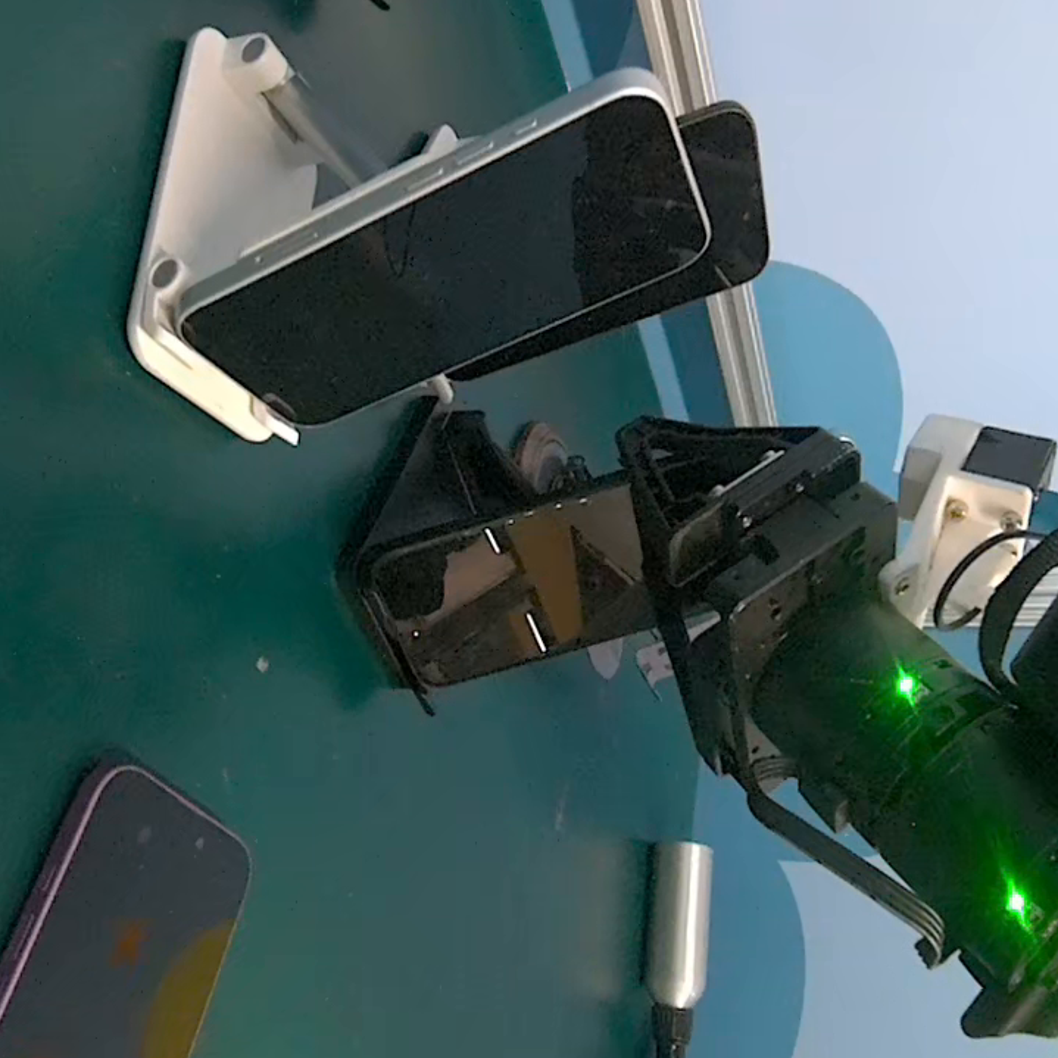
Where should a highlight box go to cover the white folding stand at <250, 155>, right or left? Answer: left
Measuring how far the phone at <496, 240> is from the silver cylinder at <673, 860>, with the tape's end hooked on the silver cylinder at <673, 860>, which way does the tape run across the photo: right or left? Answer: left
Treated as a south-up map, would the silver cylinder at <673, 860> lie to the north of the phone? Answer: yes
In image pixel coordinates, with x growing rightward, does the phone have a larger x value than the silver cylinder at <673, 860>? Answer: no
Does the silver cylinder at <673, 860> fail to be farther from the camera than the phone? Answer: no
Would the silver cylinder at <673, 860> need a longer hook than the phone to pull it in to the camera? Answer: yes
